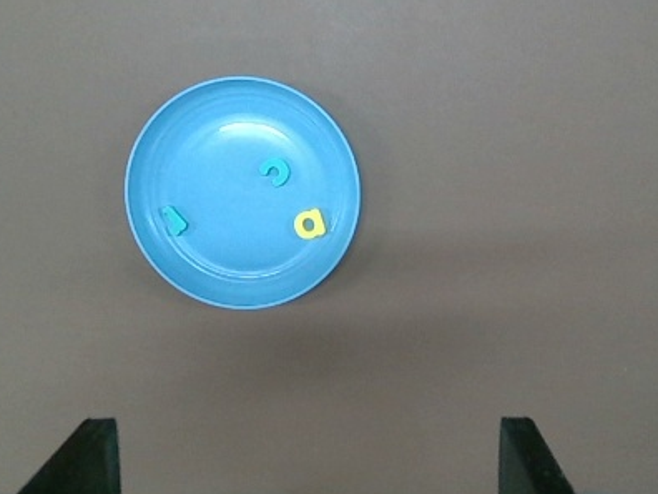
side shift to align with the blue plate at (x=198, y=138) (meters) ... left: 0.123
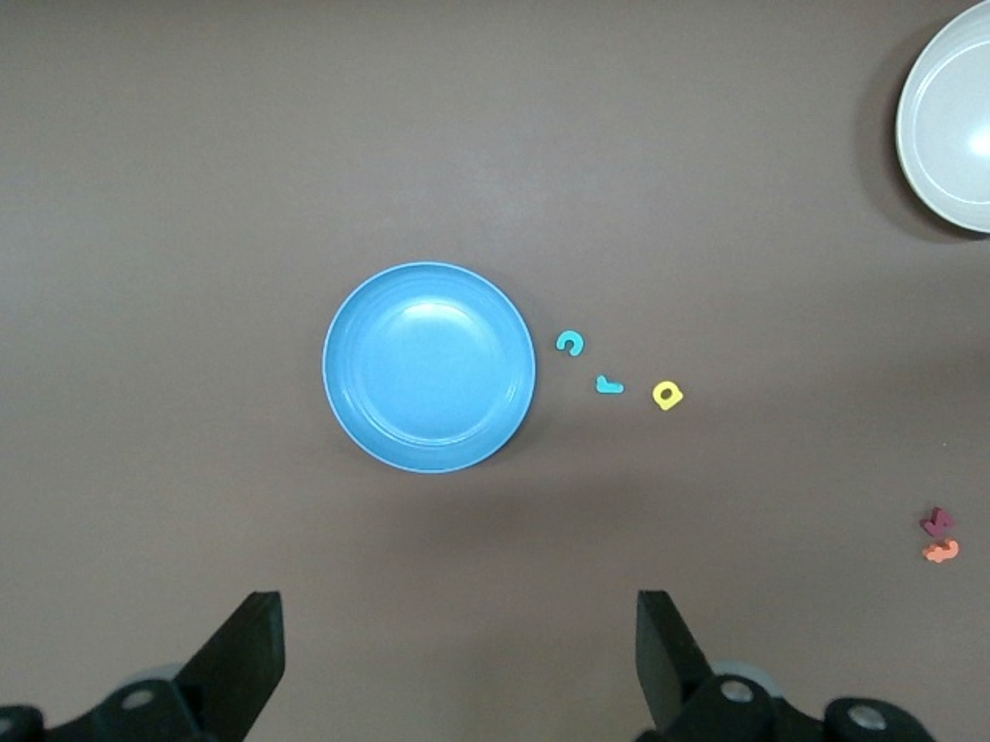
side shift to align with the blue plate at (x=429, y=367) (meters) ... left: 0.058
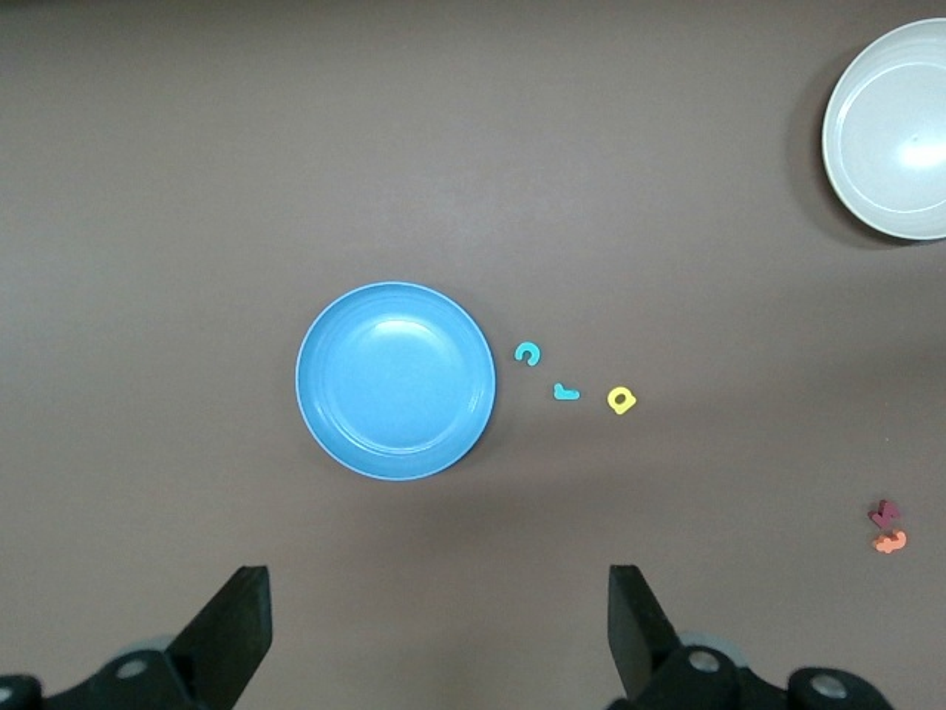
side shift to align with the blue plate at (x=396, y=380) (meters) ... left: 0.073
